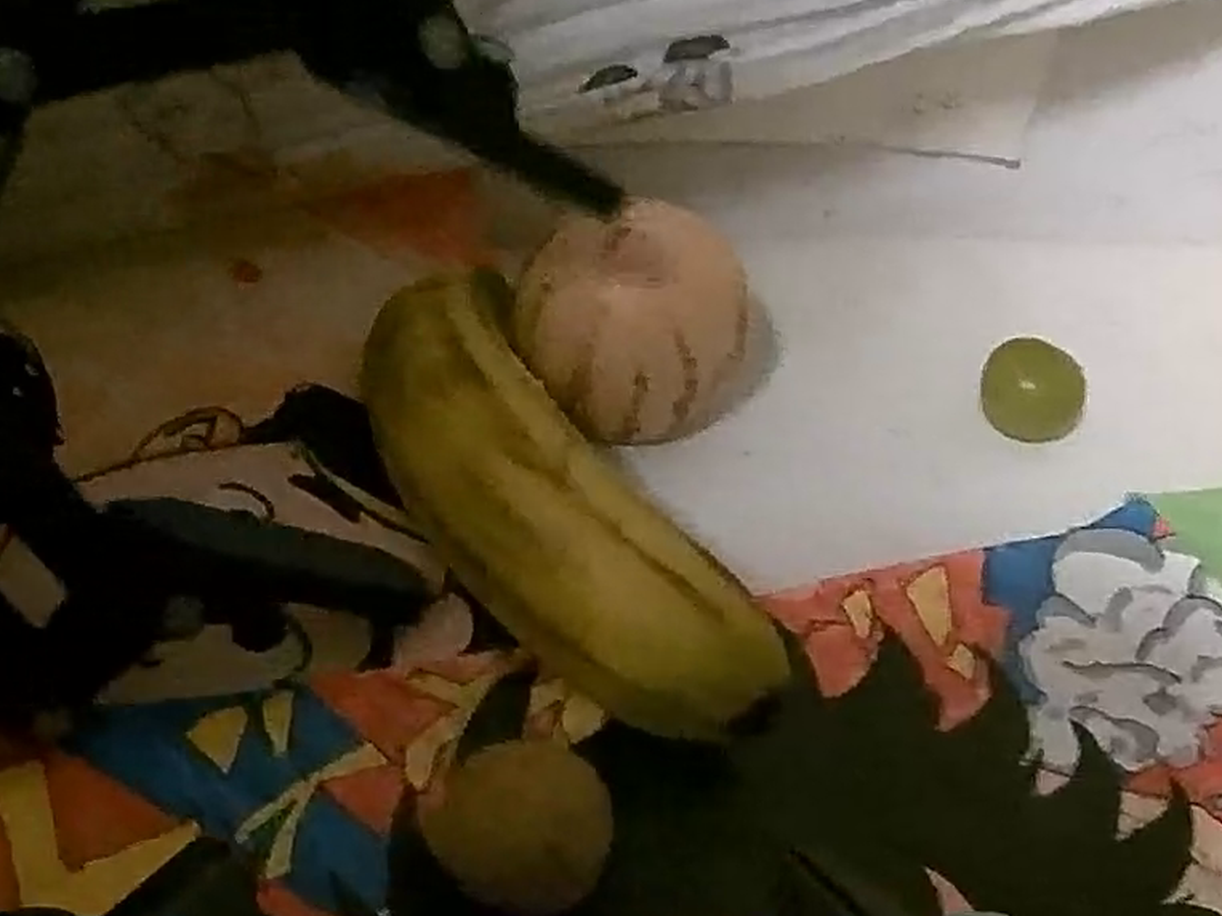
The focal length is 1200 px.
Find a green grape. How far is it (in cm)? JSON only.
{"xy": [1032, 383], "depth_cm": 26.1}
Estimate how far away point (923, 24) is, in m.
0.248
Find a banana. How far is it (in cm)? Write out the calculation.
Position in the image: (524, 506)
Edge pixels: (467, 587), (619, 466)
Size in the image = √((619 − 467)² + (587 − 466)²) = 194 px
Real size ≈ 3.4 cm
Depth = focal length × real size / size in the image = 1200 × 3.4 / 194 = 21.0 cm
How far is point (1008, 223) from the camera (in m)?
0.325
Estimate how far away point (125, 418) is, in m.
0.252
